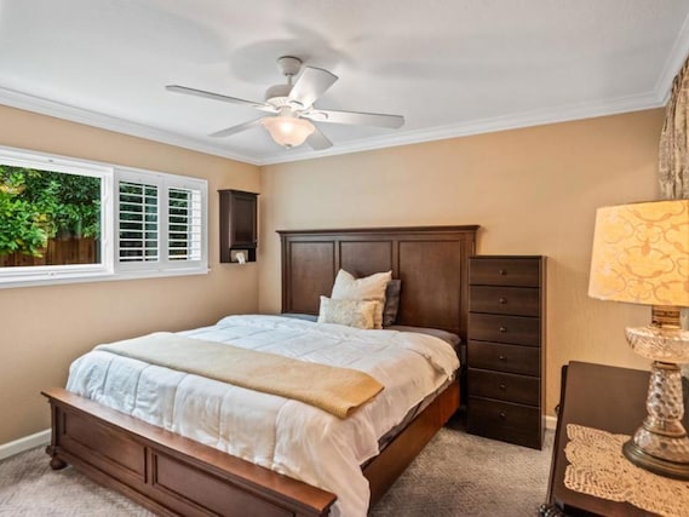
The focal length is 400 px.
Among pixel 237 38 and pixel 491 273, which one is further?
pixel 491 273

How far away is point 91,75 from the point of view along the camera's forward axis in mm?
2528

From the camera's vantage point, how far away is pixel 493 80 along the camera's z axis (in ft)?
8.62

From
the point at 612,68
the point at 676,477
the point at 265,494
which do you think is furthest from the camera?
the point at 612,68

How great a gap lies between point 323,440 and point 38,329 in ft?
8.33

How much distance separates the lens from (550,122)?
3238mm

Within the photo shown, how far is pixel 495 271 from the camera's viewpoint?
305 centimetres

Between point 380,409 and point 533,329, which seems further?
point 533,329

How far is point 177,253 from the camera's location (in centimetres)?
399

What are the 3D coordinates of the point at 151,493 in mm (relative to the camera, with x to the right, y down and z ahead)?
(-1023, 1248, 2116)

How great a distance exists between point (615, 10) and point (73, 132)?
3.65 m

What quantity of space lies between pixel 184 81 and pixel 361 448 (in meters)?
2.46

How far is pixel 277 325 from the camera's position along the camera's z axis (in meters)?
3.49

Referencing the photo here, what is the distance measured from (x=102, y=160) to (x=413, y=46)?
106 inches

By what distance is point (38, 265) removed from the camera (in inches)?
120

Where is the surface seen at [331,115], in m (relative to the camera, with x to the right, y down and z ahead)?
(-0.08, -0.85, 2.39)

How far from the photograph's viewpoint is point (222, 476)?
1810 mm

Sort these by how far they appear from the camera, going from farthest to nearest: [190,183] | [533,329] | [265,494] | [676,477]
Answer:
[190,183] → [533,329] → [265,494] → [676,477]

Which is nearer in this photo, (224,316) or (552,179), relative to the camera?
(552,179)

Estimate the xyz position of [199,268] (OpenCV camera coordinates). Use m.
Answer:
(-1.51, 0.10, 4.15)

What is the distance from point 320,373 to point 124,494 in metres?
1.31

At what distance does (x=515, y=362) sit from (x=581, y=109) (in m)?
2.01

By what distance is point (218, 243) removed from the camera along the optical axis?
14.4 ft
